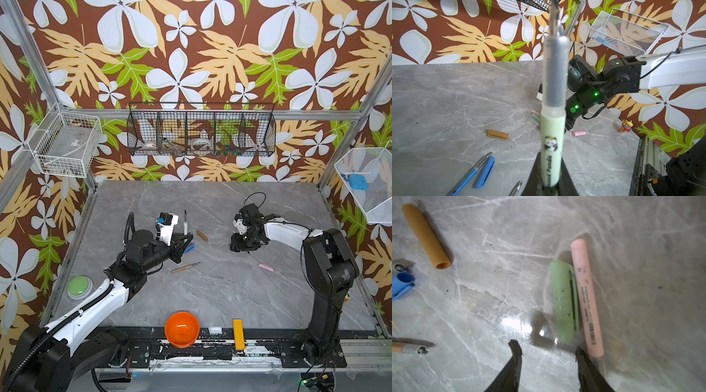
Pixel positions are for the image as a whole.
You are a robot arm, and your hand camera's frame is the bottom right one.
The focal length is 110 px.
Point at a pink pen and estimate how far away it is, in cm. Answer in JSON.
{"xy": [586, 298], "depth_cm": 7.7}
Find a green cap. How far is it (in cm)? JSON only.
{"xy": [563, 301], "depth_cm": 8.1}
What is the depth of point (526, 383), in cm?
11.9
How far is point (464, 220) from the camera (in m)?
0.099
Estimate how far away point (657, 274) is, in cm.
7.2
